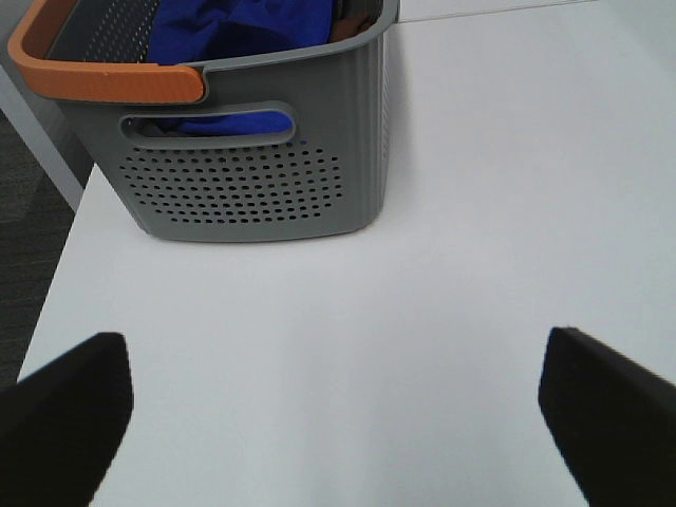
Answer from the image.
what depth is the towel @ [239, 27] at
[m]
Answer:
About 0.523 meters
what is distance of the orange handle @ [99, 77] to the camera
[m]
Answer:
About 0.321 meters
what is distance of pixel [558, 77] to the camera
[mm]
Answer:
About 582 millimeters
